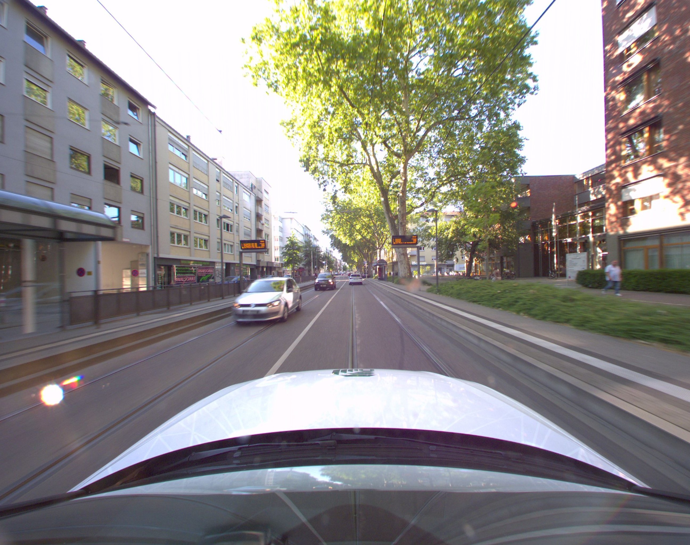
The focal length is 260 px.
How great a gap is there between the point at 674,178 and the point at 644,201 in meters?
1.96

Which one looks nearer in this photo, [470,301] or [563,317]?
[563,317]

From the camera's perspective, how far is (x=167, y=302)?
10.1 m

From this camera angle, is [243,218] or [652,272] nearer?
[652,272]

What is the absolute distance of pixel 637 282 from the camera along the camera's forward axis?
1297 centimetres

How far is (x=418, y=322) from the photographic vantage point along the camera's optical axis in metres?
7.47

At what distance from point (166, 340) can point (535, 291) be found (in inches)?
388

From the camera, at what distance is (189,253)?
25.7 m

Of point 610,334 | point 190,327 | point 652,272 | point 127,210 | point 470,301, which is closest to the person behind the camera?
point 610,334

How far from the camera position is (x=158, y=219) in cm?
2158

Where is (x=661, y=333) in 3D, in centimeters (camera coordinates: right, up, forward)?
(486, -96, 402)

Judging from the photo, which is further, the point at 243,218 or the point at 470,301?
the point at 243,218

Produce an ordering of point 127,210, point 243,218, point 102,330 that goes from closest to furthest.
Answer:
point 102,330
point 127,210
point 243,218

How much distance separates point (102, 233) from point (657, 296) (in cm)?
1987

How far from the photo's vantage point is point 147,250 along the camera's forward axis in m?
20.8

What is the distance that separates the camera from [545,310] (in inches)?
247

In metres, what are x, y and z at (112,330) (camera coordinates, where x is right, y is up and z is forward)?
(-5.50, -1.37, 5.98)

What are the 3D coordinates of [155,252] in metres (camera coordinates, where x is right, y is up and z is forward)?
(-15.83, 1.47, 21.06)

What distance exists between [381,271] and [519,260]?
18715 millimetres

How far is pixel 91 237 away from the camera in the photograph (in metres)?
6.53

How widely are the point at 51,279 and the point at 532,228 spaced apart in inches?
1858

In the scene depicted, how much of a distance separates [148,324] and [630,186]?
2387 centimetres

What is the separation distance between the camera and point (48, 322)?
9.57 metres
